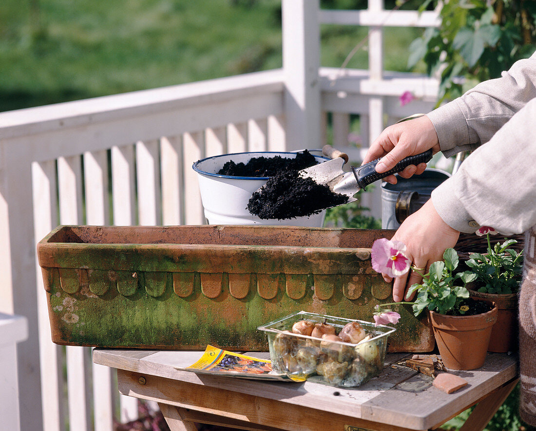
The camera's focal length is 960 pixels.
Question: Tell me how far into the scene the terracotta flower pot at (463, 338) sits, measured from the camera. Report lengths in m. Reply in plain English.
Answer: 1.43 m from the camera.

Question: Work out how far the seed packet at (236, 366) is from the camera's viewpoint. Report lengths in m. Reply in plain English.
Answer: It's roughly 1.46 m from the lens.

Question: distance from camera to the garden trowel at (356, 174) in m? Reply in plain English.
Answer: That's 1.66 m.

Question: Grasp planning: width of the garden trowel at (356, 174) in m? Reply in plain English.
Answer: Looks like 0.08 m.

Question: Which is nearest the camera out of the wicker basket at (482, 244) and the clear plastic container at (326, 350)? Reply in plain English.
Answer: The clear plastic container is nearer the lens.

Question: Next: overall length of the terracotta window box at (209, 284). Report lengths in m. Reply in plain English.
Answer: It comes to about 0.61 m.

